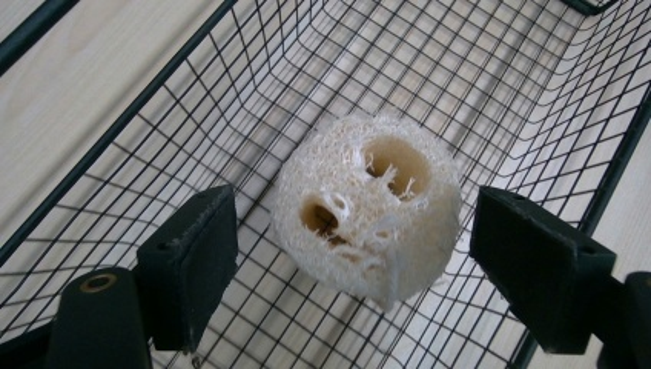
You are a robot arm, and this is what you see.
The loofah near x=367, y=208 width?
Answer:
59 millimeters
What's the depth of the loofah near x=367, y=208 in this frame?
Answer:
102 millimeters
